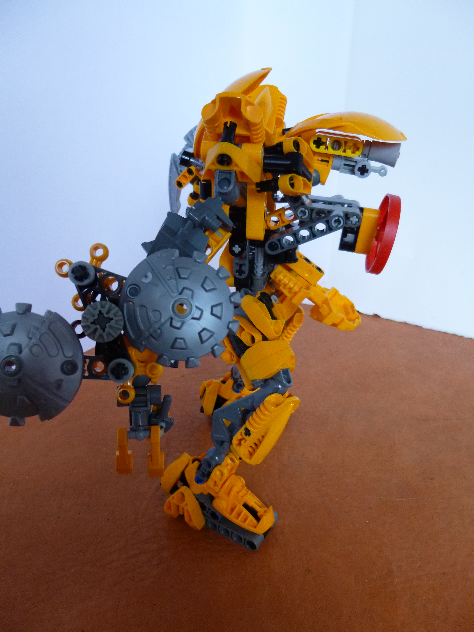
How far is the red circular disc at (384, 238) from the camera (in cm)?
22.8
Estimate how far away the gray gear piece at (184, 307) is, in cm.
14.4
